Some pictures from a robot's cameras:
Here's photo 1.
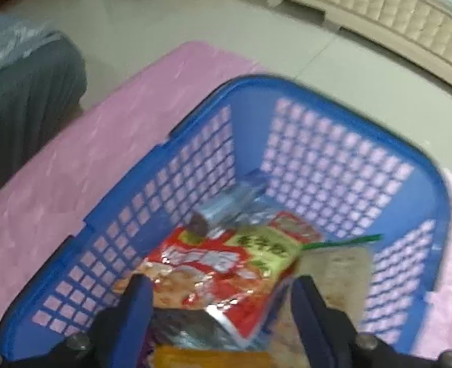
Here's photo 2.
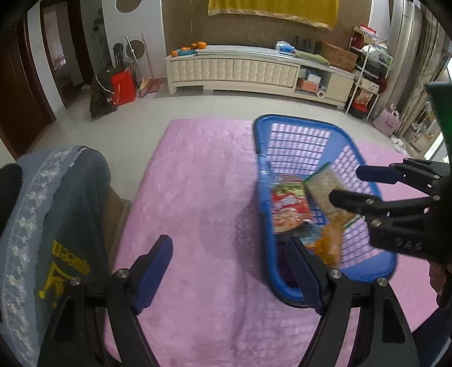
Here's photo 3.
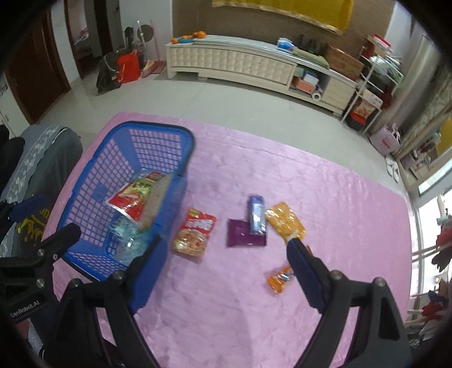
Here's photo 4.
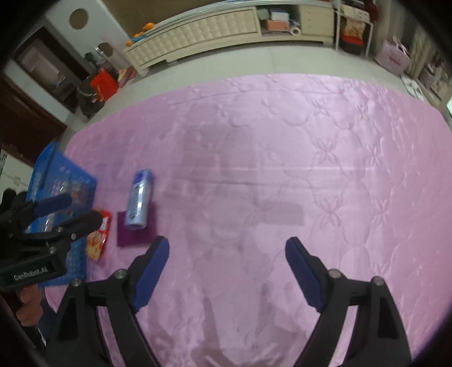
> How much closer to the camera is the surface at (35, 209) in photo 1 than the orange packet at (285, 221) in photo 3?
47 mm
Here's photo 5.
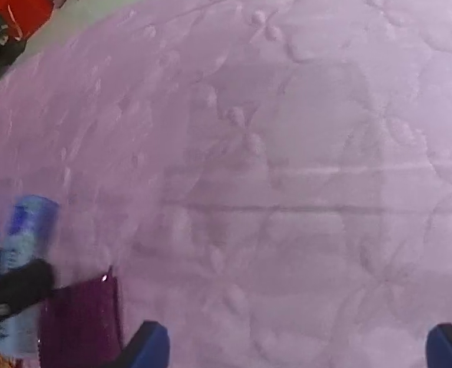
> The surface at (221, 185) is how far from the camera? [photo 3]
367 mm
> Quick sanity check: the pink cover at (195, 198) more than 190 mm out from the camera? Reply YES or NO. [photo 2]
YES
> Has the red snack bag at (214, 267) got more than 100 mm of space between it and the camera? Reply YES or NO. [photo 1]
YES
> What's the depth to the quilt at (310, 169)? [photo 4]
173 mm
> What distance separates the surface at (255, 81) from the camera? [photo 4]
240 mm
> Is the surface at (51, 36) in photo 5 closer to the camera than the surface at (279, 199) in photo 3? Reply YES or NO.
NO
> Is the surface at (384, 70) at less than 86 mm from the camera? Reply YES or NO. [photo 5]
NO
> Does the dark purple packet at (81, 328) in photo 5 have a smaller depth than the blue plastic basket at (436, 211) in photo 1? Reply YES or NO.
NO
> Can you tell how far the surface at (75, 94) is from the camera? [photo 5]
290 mm
